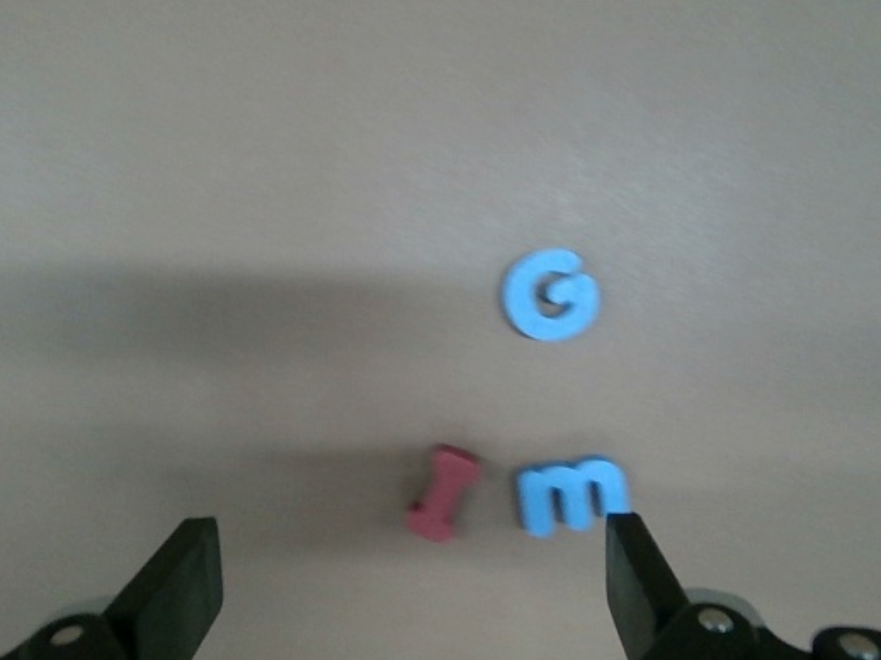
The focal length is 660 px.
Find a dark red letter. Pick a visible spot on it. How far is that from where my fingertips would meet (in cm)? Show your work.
Where the fingertips would meet: at (414, 526), depth ≈ 16.4 cm
Dark red letter: at (446, 492), depth ≈ 23.1 cm
Forward = object depth - fingertip depth = 23.1 - 16.4 = 6.7 cm
Right of the fingertips ≈ 0.7 cm
Down from the fingertips ≈ 1.2 cm
Straight-line distance = √(forward² + right² + down²) = √(6.7² + 0.7² + 1.2²) = 6.8 cm
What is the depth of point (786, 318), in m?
0.241
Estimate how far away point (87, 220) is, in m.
0.231
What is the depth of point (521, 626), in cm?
24.0
